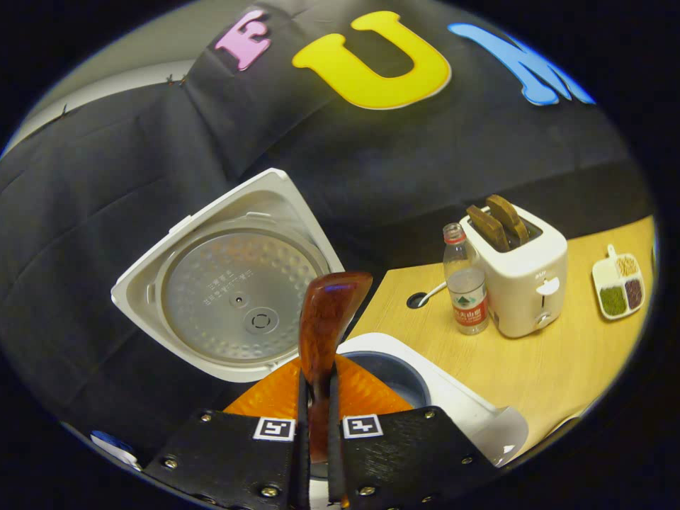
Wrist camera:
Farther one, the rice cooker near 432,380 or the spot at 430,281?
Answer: the spot at 430,281
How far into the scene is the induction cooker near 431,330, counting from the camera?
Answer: no induction cooker in this image
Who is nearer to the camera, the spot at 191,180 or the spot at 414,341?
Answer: the spot at 414,341
